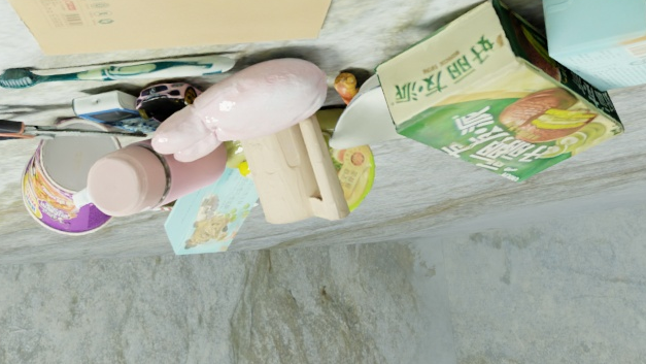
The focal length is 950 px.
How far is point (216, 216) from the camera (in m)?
1.13
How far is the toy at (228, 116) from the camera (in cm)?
82.2
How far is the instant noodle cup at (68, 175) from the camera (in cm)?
97.4
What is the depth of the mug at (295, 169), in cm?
92.7
